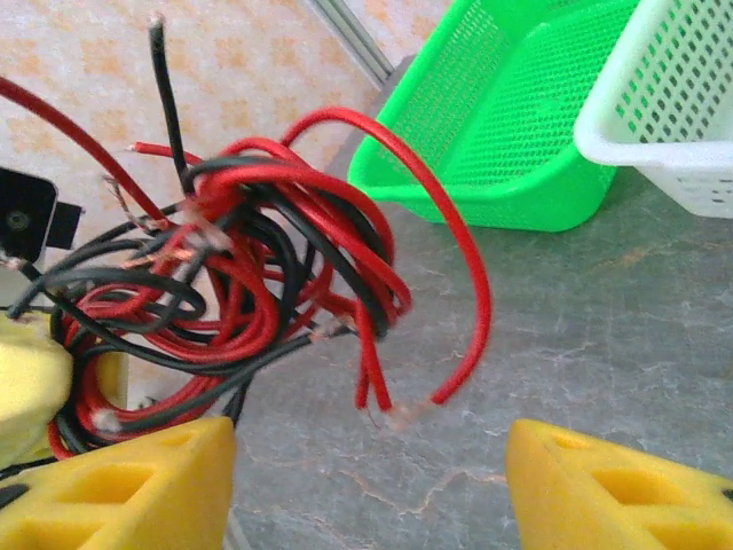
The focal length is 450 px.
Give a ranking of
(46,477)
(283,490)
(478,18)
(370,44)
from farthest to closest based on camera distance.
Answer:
(370,44), (478,18), (283,490), (46,477)

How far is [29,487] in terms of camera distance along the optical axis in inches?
2.49

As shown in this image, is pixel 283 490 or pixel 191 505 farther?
pixel 283 490

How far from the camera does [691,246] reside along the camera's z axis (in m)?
0.29

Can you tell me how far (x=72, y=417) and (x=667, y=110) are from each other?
363 millimetres

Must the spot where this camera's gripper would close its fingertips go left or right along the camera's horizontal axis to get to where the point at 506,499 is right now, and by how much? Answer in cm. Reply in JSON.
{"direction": "right", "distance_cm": 8.6}

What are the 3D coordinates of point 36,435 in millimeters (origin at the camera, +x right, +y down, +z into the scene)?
(-109, 53, 144)

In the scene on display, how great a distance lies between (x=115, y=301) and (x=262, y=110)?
70.5 cm

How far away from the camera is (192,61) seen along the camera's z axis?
0.69 metres

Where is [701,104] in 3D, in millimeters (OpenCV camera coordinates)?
(229, -115, 308)

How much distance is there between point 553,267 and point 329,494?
266mm

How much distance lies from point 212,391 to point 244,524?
37.3 cm

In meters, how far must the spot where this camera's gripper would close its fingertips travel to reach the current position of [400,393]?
0.30

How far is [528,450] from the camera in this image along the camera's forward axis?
0.269 ft

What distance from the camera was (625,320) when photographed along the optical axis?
0.974ft

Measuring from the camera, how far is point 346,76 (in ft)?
2.76

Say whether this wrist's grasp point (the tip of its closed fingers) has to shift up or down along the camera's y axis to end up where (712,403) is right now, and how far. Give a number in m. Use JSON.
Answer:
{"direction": "down", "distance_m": 0.037}

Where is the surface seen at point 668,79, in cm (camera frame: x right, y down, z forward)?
(19.7, -12.7, 29.4)

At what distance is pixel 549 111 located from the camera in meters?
0.46

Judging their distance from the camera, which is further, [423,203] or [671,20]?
[423,203]

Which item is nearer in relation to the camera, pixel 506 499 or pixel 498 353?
pixel 506 499

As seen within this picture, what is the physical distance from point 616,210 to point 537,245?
2.57 inches

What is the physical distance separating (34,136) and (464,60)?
0.57 meters

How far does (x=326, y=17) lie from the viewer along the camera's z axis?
0.79 m

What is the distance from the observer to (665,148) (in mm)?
223

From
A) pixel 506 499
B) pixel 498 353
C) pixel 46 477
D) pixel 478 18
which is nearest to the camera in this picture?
pixel 46 477

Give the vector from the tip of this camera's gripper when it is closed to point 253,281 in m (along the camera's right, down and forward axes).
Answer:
(-0.031, -0.033, 0.025)
